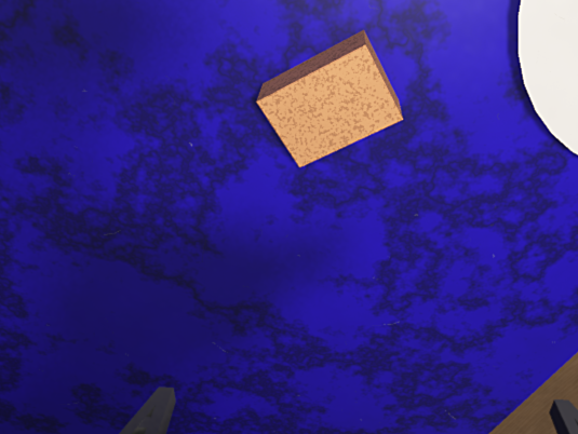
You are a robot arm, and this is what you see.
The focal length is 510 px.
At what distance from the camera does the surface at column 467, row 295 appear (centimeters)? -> Approximately 47.1 cm.
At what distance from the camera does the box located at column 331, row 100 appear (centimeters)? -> Approximately 33.3 cm.
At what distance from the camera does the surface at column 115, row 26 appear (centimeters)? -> Approximately 35.4 cm.
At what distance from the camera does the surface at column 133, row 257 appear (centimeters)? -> Approximately 47.9 cm.
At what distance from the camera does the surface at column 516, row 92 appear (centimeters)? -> Approximately 35.2 cm.
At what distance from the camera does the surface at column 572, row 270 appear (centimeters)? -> Approximately 44.2 cm.
